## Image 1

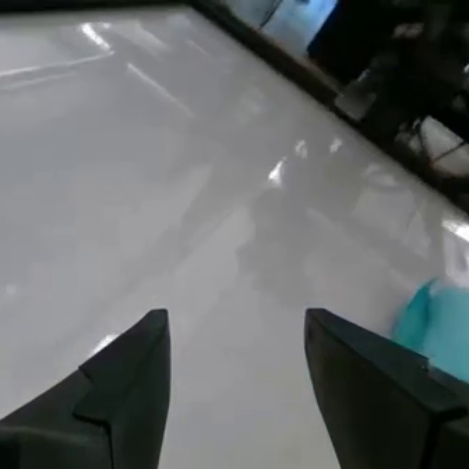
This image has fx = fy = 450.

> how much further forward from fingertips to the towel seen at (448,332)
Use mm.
202 millimeters.
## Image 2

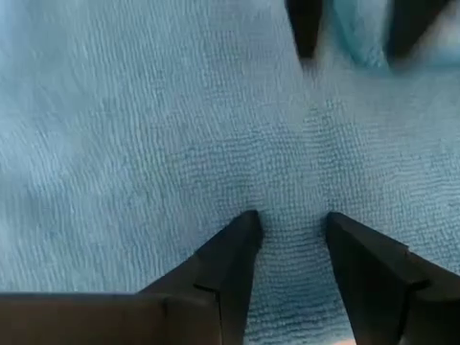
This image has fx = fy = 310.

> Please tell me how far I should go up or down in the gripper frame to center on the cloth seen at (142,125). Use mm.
35 millimeters up.
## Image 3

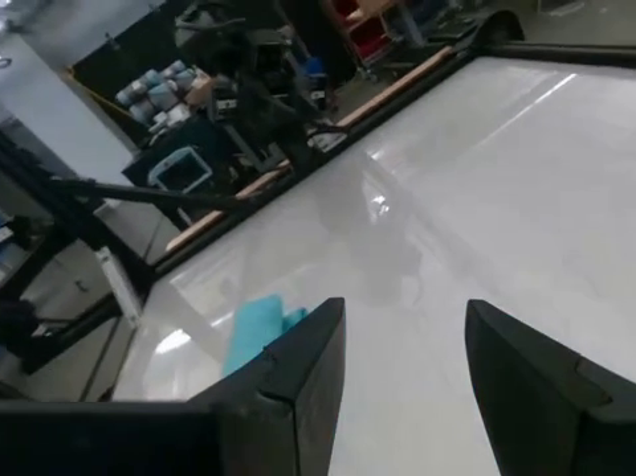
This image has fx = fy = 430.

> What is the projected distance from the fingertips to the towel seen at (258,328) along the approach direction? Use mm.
249 millimeters.
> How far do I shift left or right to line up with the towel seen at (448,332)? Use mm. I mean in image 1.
181 millimeters to the right.
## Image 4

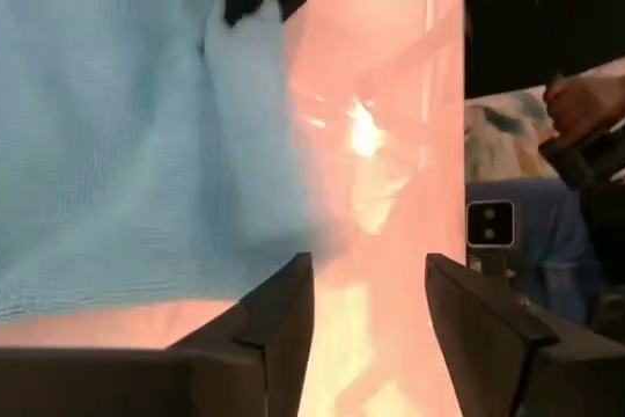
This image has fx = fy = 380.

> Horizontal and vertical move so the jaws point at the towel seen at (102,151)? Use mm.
98 millimeters to the left, 29 millimeters up.
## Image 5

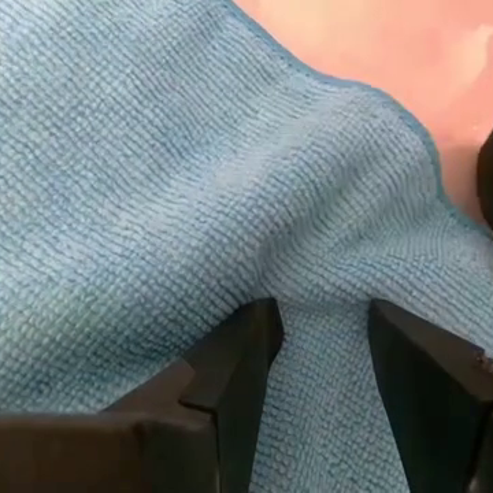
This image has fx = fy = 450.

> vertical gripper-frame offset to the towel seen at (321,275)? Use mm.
13 millimeters up.
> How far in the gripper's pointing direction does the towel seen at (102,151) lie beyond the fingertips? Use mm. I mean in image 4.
42 millimeters.
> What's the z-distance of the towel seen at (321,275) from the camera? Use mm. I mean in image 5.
107 millimeters.
